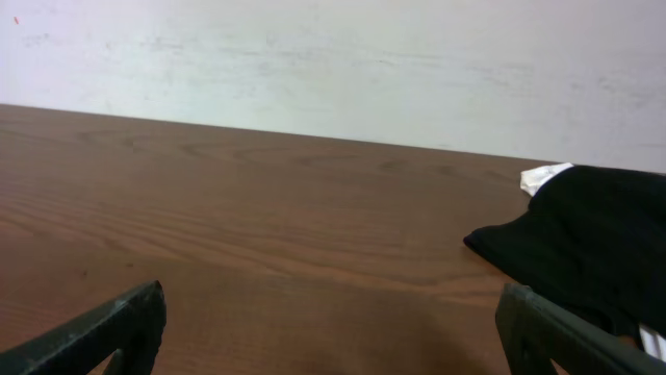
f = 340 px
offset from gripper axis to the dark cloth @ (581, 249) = 0.26 meters right, 0.13 meters down
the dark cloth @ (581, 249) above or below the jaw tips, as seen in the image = above
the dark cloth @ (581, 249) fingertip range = 0.37 meters
